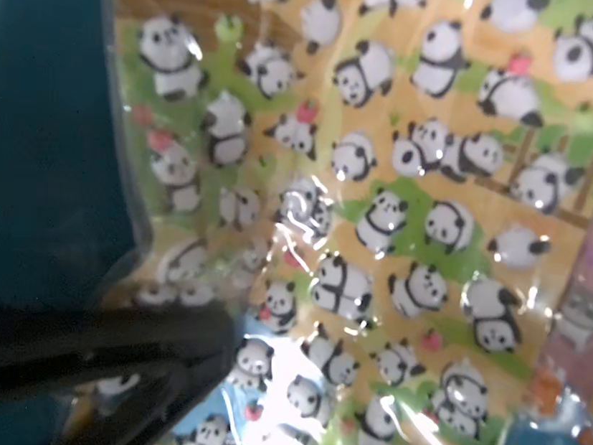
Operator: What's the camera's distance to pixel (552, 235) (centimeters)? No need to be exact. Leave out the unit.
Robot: 8
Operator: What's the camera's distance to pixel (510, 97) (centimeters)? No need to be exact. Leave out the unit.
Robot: 8
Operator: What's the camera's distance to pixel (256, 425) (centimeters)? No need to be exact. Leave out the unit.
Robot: 12
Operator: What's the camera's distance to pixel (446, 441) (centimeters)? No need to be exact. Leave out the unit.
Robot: 10
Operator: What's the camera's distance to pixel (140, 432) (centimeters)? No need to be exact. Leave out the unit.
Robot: 10
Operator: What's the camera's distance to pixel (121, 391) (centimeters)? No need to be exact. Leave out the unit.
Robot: 10
